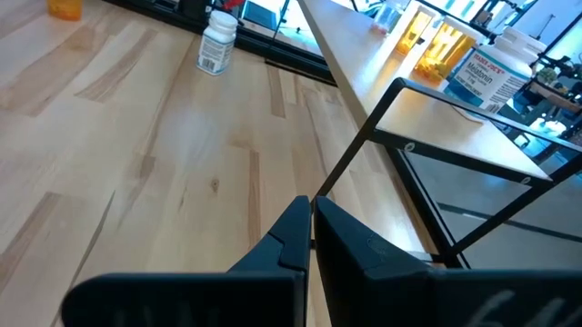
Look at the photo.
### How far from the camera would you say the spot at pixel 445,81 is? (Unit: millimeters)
~369mm

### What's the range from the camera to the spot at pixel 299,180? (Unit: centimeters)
~35.7cm

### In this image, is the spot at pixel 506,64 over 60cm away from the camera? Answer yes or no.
no

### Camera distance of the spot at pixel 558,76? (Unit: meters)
~2.706m

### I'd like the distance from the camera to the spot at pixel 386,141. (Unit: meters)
~0.203m

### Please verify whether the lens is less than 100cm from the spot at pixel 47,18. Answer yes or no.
yes

